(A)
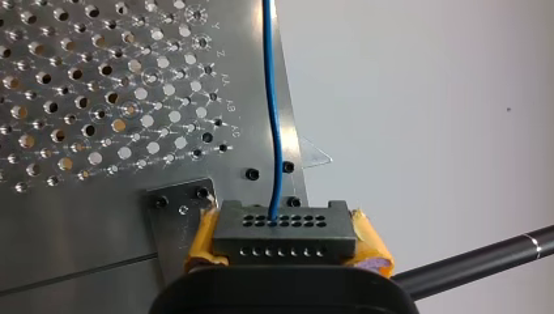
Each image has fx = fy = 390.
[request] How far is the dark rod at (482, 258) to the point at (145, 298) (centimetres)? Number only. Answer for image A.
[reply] 34.1
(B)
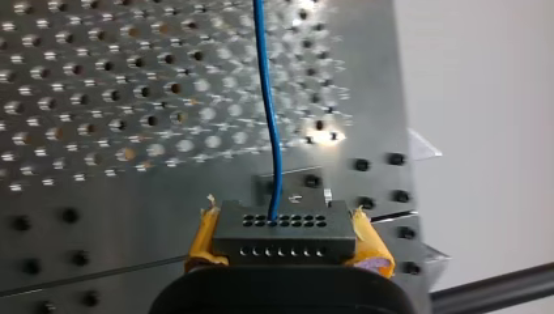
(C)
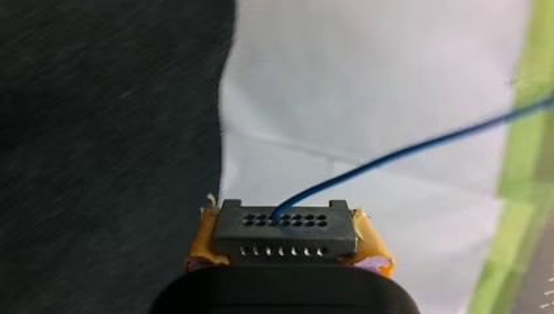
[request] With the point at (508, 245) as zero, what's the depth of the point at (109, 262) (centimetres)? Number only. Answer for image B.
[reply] -10.8
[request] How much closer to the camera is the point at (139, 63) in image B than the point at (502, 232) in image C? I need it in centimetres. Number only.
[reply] 15.6
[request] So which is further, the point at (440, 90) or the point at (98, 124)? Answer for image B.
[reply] point at (440, 90)
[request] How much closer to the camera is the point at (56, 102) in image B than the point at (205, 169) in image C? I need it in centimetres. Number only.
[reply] 26.8
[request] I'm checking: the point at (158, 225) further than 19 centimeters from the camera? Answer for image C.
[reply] Yes
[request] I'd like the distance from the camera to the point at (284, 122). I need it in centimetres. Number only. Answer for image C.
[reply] 48.2
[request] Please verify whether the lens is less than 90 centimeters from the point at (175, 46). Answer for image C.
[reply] Yes
